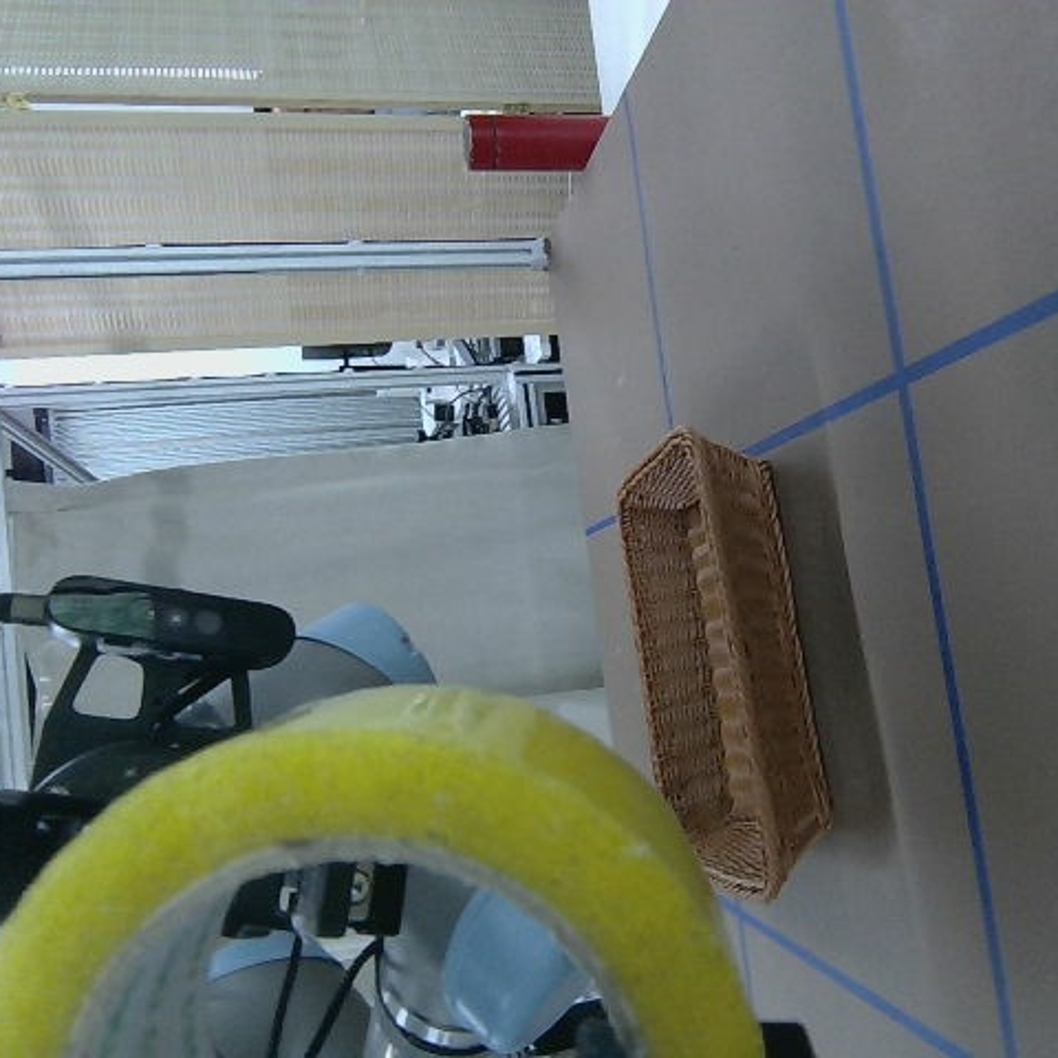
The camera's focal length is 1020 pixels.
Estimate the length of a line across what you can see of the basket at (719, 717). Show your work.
Physical size ≈ 33.6 cm
Edges: (677, 429), (762, 898)
Size in pixels = √((762 - 677)² + (898 - 429)²) = 477 px
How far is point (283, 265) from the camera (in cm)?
140.4
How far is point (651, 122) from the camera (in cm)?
93.6
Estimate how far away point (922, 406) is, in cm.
56.8
